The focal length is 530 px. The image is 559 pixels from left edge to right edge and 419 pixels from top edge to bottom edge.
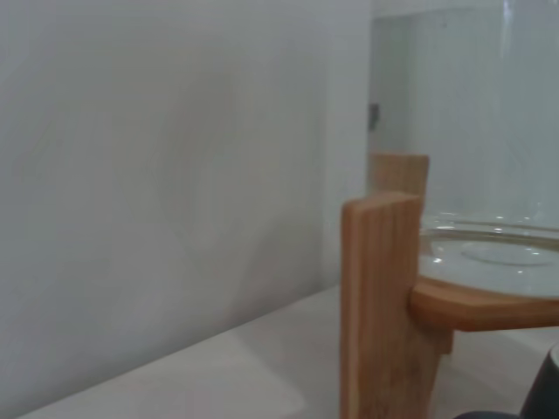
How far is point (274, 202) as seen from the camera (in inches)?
17.19

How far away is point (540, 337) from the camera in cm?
40.4

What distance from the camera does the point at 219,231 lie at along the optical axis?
1.325 ft

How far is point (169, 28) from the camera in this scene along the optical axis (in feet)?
1.107

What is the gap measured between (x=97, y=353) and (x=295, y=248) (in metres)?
0.184

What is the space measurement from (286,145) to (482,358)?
0.214 m

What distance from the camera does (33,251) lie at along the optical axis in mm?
314

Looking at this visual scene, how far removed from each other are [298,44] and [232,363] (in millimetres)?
244

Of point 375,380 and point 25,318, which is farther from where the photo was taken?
point 25,318

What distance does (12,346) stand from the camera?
31.9cm

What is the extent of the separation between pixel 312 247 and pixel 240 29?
0.198m

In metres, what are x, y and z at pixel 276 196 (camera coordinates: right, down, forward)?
(0.002, -0.012, 0.436)

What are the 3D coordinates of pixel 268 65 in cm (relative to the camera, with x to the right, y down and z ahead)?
(-0.4, -11.0, 39.8)

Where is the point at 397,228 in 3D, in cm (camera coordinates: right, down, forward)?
(5.3, 0.7, 22.7)

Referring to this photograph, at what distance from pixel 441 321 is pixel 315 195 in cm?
24.8

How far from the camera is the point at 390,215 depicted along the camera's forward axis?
224mm

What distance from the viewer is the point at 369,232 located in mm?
219

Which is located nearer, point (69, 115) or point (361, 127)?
point (69, 115)

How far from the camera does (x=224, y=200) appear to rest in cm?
40.0

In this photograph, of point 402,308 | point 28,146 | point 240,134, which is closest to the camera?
point 402,308

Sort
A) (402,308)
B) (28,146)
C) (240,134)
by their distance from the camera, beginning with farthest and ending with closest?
(240,134)
(28,146)
(402,308)

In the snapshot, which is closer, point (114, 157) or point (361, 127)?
point (114, 157)

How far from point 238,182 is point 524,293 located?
231 mm
